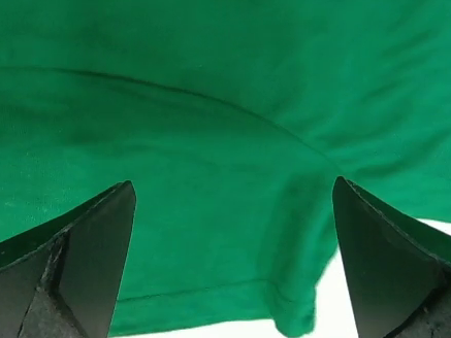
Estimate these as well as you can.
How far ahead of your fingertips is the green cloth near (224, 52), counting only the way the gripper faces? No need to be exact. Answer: 2 inches
